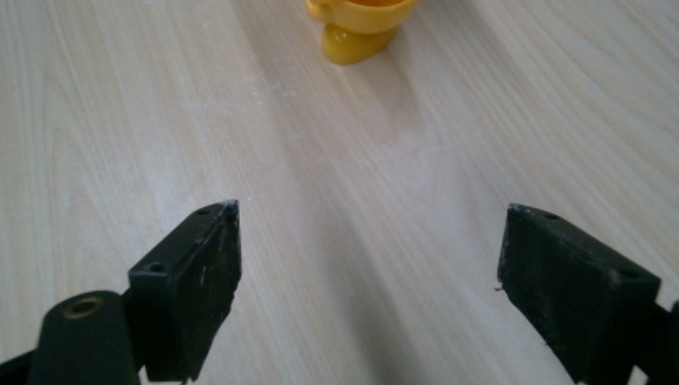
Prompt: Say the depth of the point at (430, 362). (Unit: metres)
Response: 0.158 m

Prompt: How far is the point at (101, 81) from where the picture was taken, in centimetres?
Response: 21.3 cm

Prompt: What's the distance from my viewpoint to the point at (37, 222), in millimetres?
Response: 184 mm

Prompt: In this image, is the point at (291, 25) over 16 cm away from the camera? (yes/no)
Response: yes

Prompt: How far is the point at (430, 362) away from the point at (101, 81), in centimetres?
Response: 23.8 cm

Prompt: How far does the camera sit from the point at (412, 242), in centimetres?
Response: 17.6 cm

